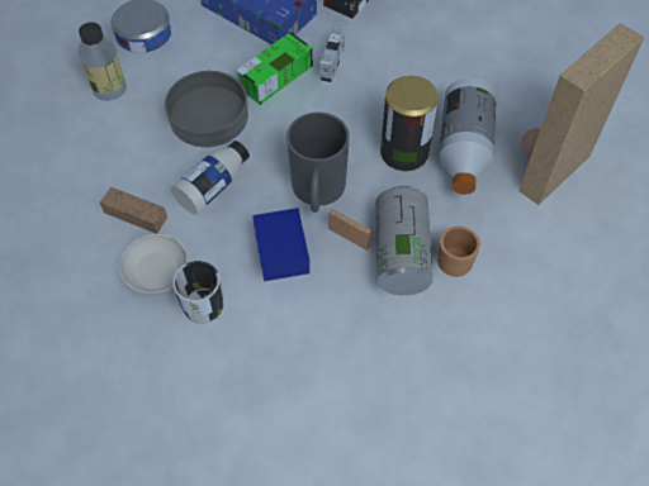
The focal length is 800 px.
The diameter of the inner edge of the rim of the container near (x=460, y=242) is 40 mm.
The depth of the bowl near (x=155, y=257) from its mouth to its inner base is 19 mm.
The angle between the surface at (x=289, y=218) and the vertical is 90 degrees.
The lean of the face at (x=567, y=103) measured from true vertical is 0 degrees.
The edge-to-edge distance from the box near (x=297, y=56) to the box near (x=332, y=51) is 17 mm.
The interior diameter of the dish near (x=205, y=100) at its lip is 108 mm.
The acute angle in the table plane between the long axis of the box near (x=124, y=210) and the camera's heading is 66 degrees.
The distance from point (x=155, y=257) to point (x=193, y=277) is 78 mm.
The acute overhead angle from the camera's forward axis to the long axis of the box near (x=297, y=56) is 45 degrees.
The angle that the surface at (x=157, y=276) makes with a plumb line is 90 degrees.
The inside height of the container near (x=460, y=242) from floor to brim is 42 mm.
